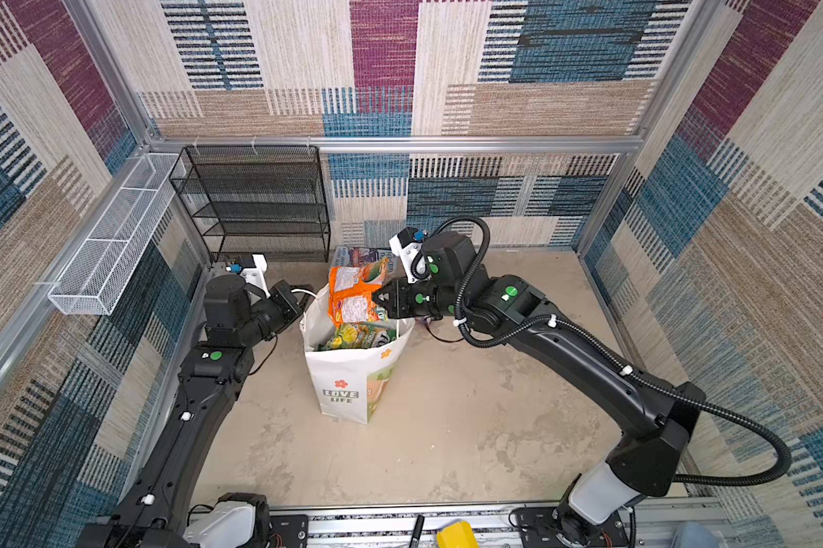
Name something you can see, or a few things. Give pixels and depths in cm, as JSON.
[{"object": "yellow plastic scoop", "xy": [460, 546], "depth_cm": 73.3}, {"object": "white wire mesh basket", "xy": [136, 204], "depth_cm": 86.1}, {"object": "black wire shelf rack", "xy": [231, 187], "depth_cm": 107.2}]
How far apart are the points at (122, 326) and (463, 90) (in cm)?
92.9
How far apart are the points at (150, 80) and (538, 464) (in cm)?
118.3
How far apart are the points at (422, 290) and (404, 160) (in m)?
0.562
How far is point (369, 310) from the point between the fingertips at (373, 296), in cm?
2.6
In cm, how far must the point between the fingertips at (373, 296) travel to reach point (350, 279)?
6.6
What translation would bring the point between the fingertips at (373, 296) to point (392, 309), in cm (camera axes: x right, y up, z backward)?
3.2, -1.9, 9.7
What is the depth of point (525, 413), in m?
0.908
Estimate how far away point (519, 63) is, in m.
0.852
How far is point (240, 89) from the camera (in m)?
0.875
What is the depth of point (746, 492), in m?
0.727
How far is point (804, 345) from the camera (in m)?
0.616
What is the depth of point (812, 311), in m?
0.604
